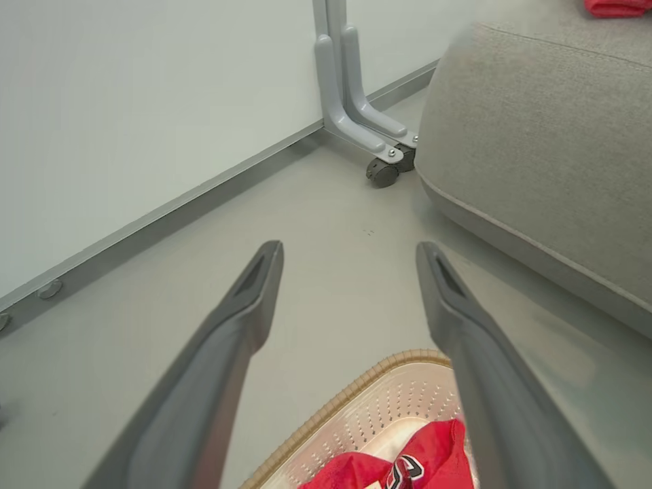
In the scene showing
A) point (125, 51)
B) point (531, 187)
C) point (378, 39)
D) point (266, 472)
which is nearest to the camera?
point (266, 472)

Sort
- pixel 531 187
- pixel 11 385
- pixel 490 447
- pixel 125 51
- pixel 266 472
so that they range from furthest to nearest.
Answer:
pixel 11 385 → pixel 125 51 → pixel 531 187 → pixel 266 472 → pixel 490 447

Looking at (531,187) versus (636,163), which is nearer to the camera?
(636,163)

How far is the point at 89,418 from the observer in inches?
17.33

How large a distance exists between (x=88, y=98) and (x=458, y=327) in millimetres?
514

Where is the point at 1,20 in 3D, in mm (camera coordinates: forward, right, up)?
(325, -333, 229)

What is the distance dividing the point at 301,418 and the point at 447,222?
1.289 feet

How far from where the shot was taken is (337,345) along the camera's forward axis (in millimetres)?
470

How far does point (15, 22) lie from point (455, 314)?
50.3 cm

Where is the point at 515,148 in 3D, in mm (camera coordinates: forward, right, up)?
(354, 210, 106)

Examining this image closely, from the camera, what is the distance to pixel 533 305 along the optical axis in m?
0.47

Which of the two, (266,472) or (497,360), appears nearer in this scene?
(497,360)

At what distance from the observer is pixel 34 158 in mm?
413

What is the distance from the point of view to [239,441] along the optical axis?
408mm

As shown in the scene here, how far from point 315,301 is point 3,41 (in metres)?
0.48

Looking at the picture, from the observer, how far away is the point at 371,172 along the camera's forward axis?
641 millimetres

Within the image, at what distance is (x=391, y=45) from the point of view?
71.5 cm

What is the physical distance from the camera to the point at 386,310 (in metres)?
0.49

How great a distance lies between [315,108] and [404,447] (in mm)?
598

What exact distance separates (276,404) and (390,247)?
0.30 meters

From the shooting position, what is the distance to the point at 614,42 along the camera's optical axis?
27.3cm

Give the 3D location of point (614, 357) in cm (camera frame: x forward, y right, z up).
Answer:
(41.7, 38.3, -15.1)

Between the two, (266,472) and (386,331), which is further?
(386,331)
